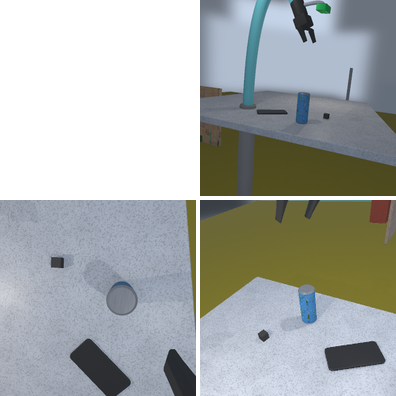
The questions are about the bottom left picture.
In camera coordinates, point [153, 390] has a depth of 478 mm.
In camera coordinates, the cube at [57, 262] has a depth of 438 mm.
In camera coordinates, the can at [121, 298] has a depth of 322 mm.
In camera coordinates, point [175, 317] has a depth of 448 mm.
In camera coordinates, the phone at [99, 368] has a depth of 478 mm.
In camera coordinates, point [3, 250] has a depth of 475 mm.
